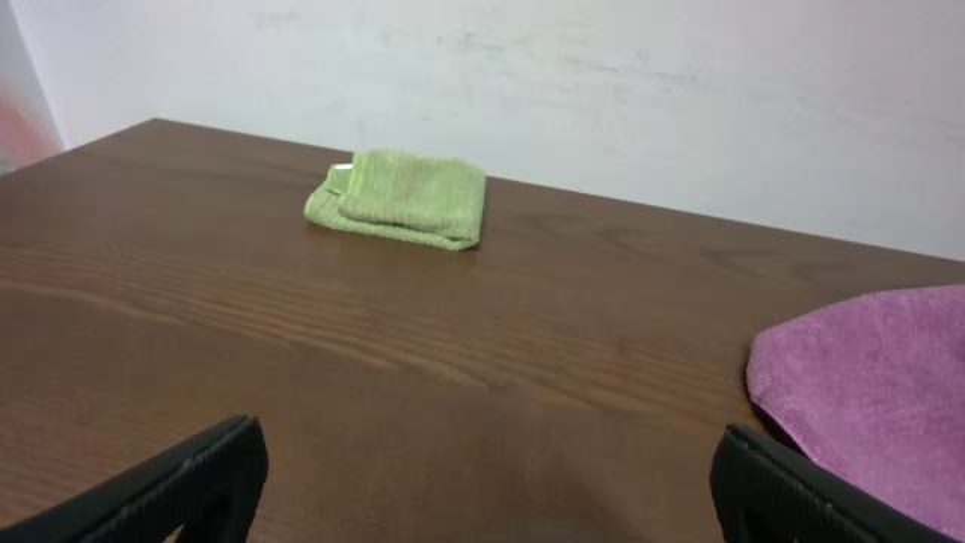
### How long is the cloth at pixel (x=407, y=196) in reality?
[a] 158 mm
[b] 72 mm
[a] 158 mm

